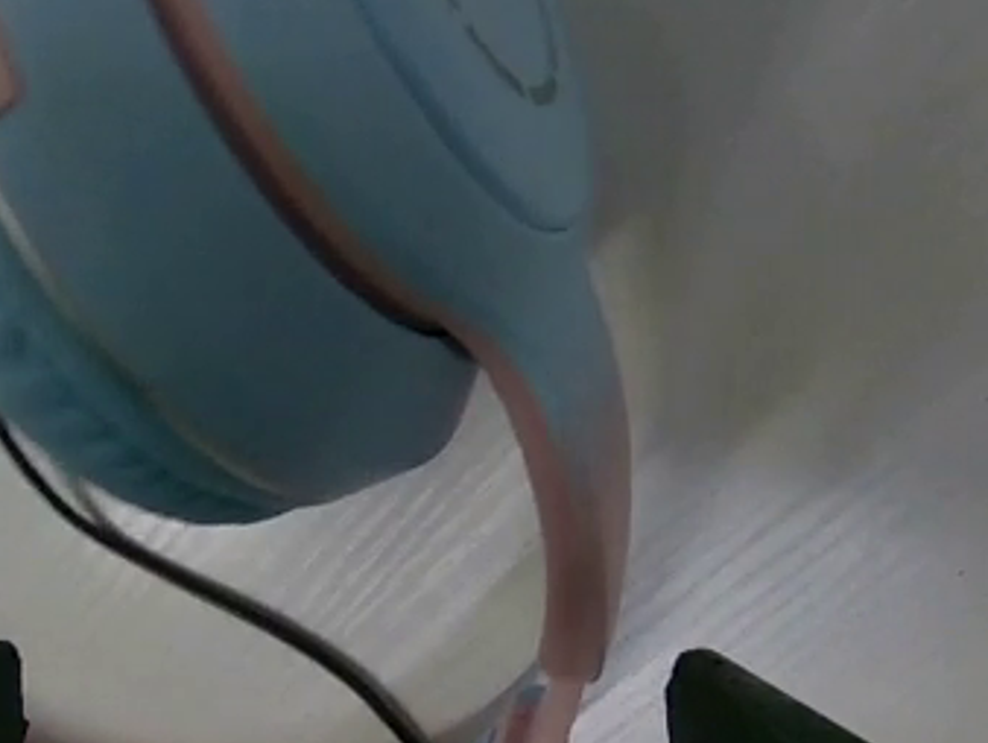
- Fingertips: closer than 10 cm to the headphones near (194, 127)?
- Yes
